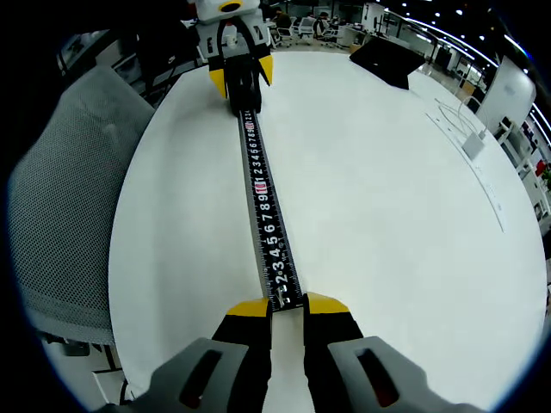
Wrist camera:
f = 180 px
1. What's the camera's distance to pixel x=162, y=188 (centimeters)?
18.0 centimeters
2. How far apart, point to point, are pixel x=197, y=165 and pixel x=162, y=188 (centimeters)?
5.1 centimeters
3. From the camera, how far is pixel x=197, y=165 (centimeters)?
19.3 centimeters
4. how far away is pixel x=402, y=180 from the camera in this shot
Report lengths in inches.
7.1 inches
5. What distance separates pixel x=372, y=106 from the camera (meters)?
0.259 meters
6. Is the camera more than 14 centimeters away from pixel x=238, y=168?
yes
